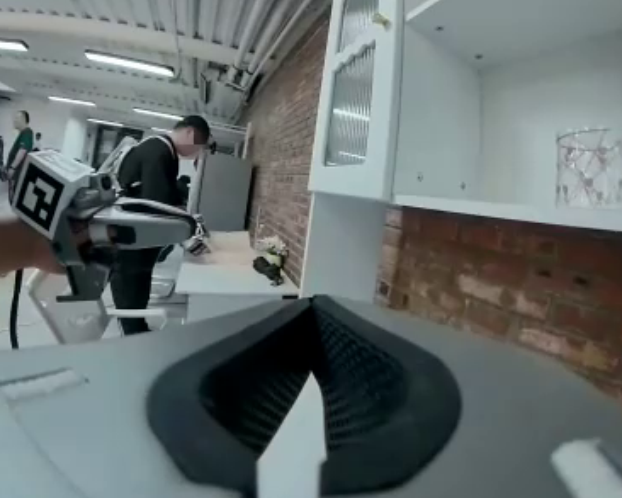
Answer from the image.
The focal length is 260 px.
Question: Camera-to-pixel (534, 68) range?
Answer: That's 31.1 centimeters.

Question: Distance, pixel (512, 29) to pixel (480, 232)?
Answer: Approximately 43.5 centimeters.

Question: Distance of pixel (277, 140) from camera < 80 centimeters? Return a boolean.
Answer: False

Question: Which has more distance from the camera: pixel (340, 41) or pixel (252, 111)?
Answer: Pixel (252, 111) is the farther one.

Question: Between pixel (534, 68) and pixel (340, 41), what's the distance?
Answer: That's roughly 45.2 centimeters.

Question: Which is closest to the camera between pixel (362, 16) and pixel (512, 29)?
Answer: It's pixel (512, 29).

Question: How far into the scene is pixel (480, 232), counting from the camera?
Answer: I'd estimate 54.9 centimeters.

